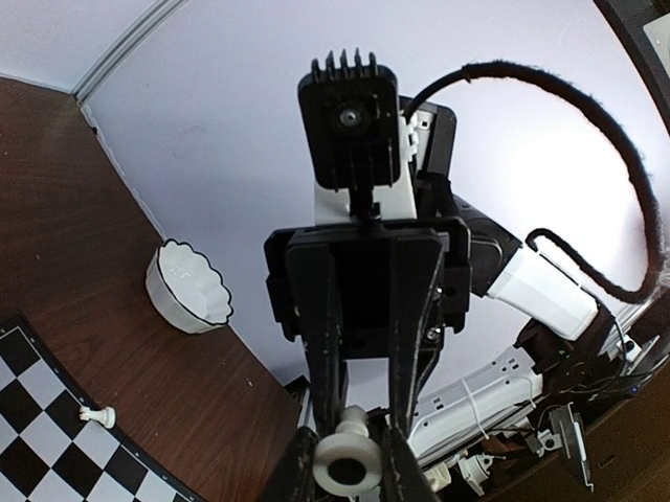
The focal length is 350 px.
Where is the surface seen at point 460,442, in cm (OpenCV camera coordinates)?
(23.3, 36.6, 62.0)

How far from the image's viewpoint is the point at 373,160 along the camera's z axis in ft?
0.430

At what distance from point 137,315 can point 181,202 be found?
0.259 metres

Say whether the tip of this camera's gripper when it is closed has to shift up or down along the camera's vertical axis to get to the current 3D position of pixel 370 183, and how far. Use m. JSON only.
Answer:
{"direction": "up", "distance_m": 0.084}

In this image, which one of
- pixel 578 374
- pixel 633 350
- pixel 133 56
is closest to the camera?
pixel 578 374

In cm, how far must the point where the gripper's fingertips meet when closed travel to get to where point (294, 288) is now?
6.5

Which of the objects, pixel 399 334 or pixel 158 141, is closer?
pixel 399 334

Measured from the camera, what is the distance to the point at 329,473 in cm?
8.0

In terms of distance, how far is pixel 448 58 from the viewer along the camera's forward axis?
20.01 inches

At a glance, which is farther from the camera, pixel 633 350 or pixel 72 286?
pixel 633 350

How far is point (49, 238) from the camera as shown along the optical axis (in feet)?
0.954

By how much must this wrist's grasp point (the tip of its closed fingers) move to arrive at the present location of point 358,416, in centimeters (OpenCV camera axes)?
(0.3, -0.4, 1.1)

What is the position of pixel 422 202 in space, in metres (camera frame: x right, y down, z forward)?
(0.054, -0.041, 0.238)

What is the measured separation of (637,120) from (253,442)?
898mm

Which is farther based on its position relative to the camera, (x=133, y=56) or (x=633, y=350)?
(x=633, y=350)

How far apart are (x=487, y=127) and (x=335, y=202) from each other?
0.474 metres

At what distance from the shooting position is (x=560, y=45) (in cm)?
49.3

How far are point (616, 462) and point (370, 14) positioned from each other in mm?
3001

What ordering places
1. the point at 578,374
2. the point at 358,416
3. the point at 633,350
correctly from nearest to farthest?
the point at 358,416
the point at 578,374
the point at 633,350

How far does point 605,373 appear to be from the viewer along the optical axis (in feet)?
1.832

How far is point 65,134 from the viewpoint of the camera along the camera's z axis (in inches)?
15.63

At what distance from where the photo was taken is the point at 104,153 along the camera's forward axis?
0.479 meters

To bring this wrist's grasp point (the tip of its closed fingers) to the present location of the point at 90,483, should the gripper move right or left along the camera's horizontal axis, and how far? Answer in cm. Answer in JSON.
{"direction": "left", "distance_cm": 18.5}

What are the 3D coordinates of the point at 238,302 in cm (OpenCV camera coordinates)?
(-18.3, 7.2, 58.7)

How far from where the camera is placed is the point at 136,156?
0.542 meters

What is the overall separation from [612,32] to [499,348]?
0.709 meters

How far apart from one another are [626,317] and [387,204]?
27.80 inches
